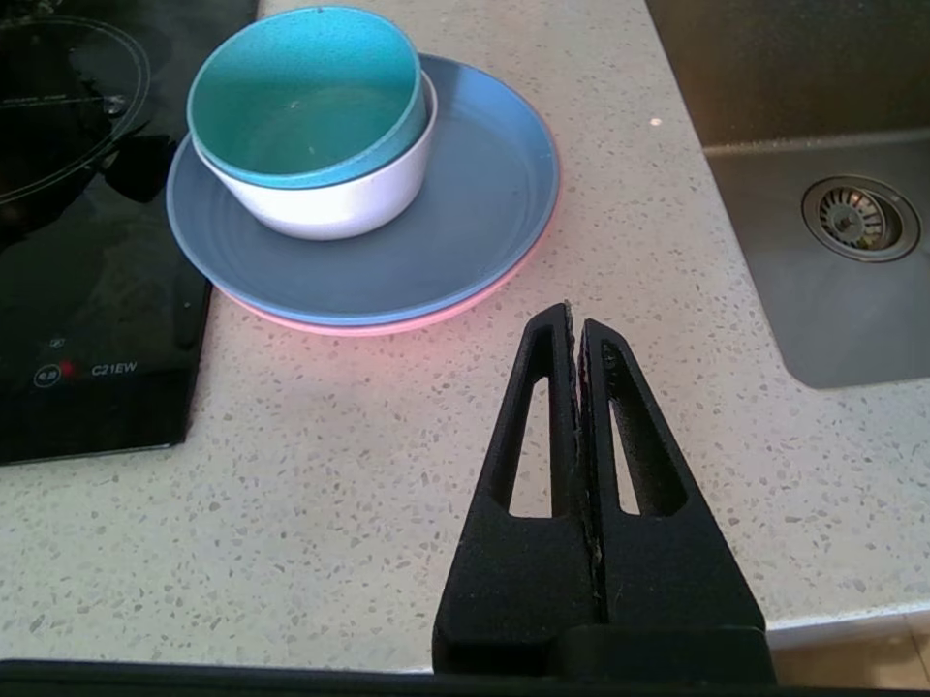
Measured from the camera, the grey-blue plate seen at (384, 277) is 12.7 inches away.
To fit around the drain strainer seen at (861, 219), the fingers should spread 4.4 inches.
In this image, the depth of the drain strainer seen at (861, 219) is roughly 24.2 inches.
